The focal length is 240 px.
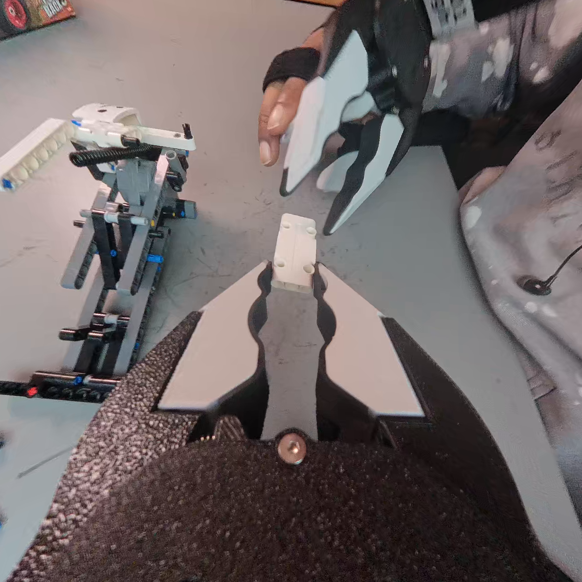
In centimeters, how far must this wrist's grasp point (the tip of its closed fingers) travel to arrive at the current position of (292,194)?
12.5

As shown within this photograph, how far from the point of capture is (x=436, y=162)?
28.9 cm

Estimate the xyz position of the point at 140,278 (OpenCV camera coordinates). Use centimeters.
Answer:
(-10.7, -0.9, 17.4)

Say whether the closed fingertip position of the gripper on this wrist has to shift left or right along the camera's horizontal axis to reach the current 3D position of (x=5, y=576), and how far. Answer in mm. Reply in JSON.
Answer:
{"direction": "left", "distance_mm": 142}

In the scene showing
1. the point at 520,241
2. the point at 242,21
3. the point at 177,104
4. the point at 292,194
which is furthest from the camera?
the point at 242,21

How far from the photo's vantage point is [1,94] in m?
0.263

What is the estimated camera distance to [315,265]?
0.139 m

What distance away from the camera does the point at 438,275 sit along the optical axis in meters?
0.221

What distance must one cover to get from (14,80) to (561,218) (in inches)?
21.50

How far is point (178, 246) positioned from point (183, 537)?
202mm

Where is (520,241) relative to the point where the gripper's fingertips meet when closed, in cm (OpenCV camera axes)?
(17.9, -2.4, 3.8)

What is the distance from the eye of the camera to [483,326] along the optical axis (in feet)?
0.667

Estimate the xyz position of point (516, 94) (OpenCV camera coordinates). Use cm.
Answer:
(25.0, -21.9, 27.1)

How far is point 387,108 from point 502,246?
0.464 feet

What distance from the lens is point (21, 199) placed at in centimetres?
21.2

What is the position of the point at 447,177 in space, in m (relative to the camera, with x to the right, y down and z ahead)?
(0.179, -0.130, 0.280)

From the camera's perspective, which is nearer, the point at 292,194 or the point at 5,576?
the point at 5,576

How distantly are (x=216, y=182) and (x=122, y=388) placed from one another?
0.223m

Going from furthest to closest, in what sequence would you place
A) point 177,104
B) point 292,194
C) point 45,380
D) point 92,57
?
point 92,57 → point 177,104 → point 292,194 → point 45,380

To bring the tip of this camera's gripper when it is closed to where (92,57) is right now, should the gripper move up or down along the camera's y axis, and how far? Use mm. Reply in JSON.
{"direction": "up", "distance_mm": 282}

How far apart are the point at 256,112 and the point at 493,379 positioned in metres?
0.363

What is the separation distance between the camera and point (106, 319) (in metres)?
0.165

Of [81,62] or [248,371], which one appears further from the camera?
[81,62]

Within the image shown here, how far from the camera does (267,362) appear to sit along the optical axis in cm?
17.6

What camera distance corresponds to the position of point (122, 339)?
0.530ft

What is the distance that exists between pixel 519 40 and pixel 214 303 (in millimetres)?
397
